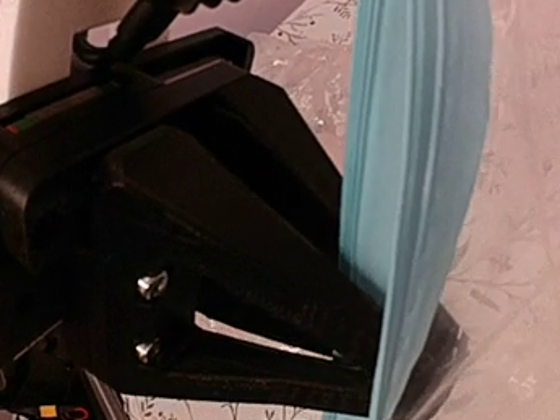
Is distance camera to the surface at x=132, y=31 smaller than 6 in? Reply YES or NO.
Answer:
YES
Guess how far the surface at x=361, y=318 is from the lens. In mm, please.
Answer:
103 mm
